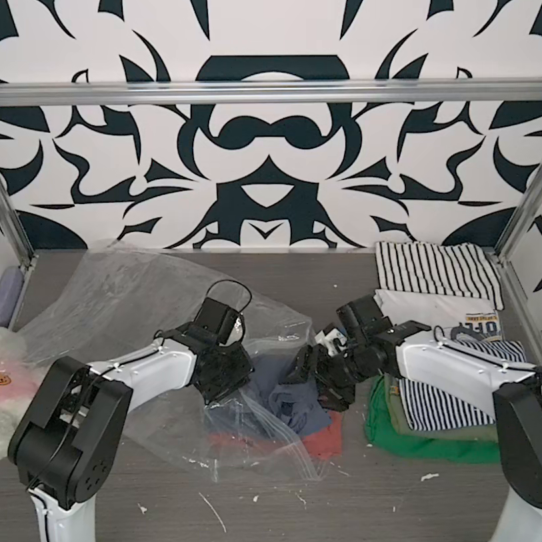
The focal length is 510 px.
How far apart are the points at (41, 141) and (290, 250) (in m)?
0.621
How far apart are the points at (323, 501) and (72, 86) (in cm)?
87.7
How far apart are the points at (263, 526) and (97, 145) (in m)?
0.802
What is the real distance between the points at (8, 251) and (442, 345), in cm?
101.7
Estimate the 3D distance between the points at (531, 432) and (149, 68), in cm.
83.9
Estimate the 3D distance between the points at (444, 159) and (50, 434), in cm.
95.6
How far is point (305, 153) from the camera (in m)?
1.072
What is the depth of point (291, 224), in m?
1.222
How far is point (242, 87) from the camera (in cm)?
94.9
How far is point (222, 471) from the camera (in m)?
0.836
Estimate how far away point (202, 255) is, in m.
1.251
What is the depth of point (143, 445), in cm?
85.6
